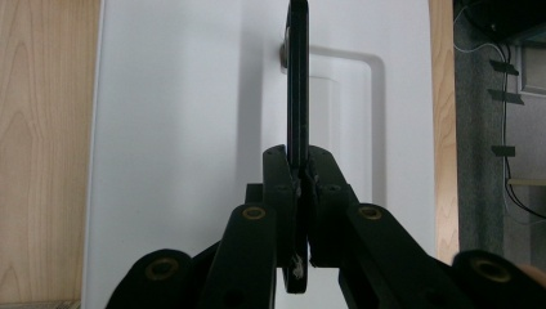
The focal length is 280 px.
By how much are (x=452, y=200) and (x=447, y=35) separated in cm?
21.5

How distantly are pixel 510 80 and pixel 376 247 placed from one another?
1.671m

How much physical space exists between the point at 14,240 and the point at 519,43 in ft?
5.791

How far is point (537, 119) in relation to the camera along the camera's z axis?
4.323 feet

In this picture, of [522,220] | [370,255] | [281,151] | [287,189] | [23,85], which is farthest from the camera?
[522,220]

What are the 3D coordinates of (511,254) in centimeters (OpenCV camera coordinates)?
(106.7, 44.1, 123.2)

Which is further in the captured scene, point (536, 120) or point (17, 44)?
point (536, 120)

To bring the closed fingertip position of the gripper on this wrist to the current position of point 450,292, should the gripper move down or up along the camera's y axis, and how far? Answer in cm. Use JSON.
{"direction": "down", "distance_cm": 1.6}

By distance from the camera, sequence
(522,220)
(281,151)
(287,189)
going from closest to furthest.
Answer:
(287,189) → (281,151) → (522,220)

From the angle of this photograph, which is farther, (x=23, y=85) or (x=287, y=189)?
(x=23, y=85)

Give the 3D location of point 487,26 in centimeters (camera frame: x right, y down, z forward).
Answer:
(94.4, -56.4, 121.4)

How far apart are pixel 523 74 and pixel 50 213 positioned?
1.791 meters

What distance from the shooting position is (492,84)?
1.248 m

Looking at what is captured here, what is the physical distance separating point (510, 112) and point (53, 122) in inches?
65.29

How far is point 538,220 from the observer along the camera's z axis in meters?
1.287

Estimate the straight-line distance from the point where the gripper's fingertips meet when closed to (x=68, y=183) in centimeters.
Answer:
22.5

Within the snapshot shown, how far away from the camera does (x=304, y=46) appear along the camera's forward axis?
3.87 inches

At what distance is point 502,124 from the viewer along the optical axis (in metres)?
1.256

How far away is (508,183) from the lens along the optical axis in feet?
4.081

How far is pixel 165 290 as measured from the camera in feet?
0.170

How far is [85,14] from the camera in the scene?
0.250 meters

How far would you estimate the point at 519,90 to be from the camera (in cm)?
129.4

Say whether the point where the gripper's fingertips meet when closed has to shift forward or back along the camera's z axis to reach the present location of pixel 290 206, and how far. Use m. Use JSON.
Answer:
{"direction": "back", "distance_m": 0.033}

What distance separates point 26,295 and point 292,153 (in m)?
0.271

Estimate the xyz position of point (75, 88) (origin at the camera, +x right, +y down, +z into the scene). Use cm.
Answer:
(-17.3, -5.9, 24.5)

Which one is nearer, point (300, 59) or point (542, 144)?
point (300, 59)

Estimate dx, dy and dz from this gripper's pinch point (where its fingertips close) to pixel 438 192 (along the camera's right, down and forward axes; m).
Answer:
(0.200, 0.039, 0.235)
